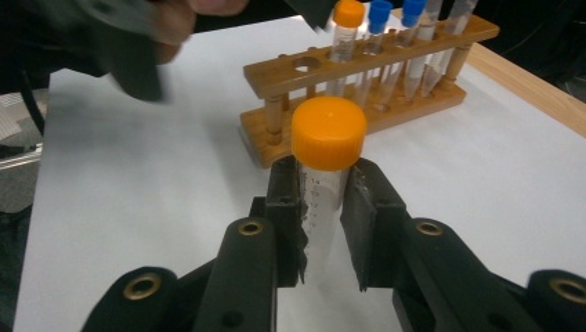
Q1. Along the viewing direction, how far away is the orange-capped tube located at [348, 15], in meters?
A1. It's 0.204 m away.

Q2. Estimate how far from the lens the surface at [290, 262] is. [meters]
A2. The surface at [290, 262] sits about 0.080 m away.

Q3. For the wooden rack located at [384, 56] and the cap located at [328, 132], whose distance to the camera is larger?
A3. The wooden rack is further away.

